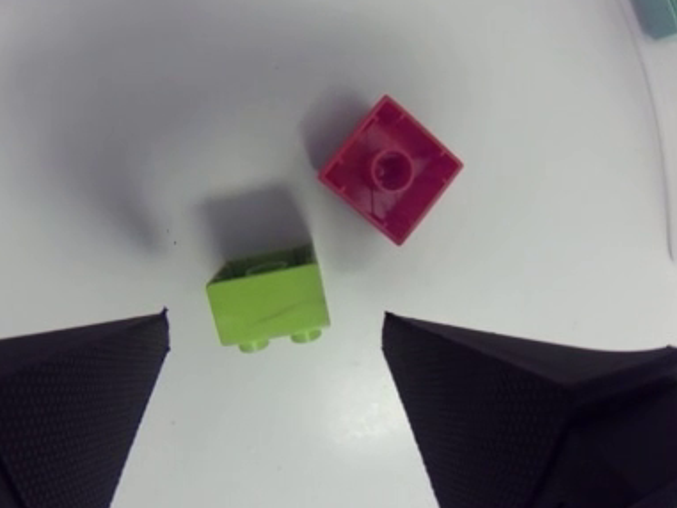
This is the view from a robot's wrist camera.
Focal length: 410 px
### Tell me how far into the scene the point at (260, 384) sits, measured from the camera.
14.6 centimetres

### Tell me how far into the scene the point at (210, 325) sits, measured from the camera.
14.0 centimetres

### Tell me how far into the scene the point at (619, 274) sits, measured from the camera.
15.6 centimetres

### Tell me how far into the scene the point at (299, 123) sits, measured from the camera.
12.9 centimetres

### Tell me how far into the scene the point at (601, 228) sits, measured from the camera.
15.0 centimetres

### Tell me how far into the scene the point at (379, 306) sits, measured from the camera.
14.5 centimetres

